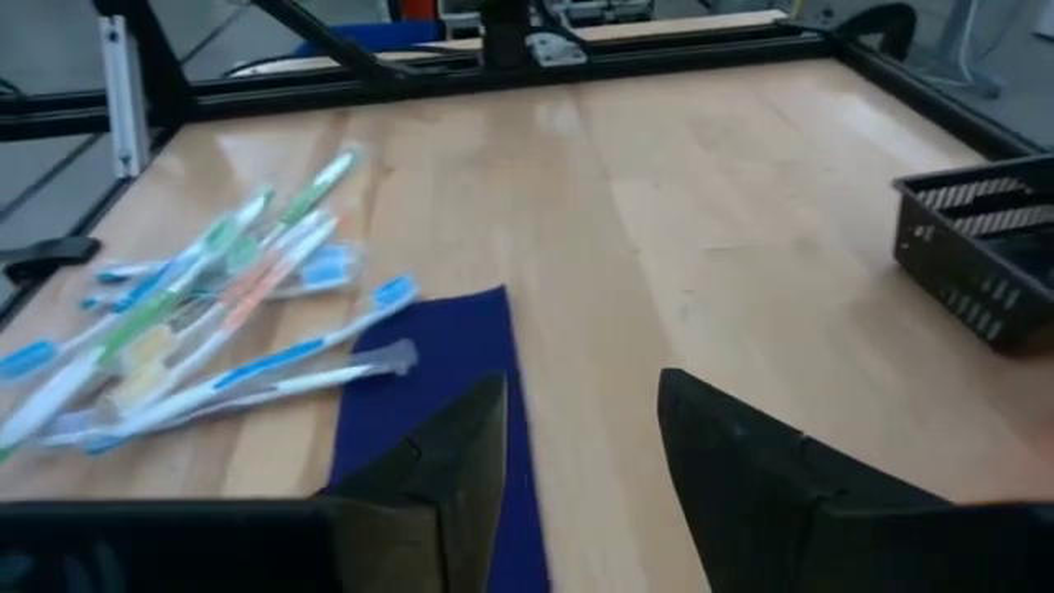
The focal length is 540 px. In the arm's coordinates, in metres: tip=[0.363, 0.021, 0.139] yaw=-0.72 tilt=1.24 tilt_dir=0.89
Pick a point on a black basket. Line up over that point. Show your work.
Black basket: pixel (985, 289)
Going straight down, the gripper lands: below the image
Error right in the image ≈ 0.210 m
Error up in the image ≈ 0.139 m
Image right, in the arm's axes = (cos(yaw), sin(yaw)) = (cos(-0.72), sin(-0.72)) = (0.752, -0.659)
Image up, in the arm's axes = (-sin(yaw), cos(yaw)) = (0.659, 0.752)
Move = error right × image right + error up × image up = 0.210 × (0.752, -0.659) + 0.139 × (0.659, 0.752) = (0.250, -0.034) m
Target = tip + move = (0.363, 0.021) + (0.250, -0.034) = (0.613, -0.013) m
Length of the move = √(0.250² + (-0.034)²) = 0.252 m
Already lined up (within 0.02 m)? 0.252 ≥ 0.02, so no
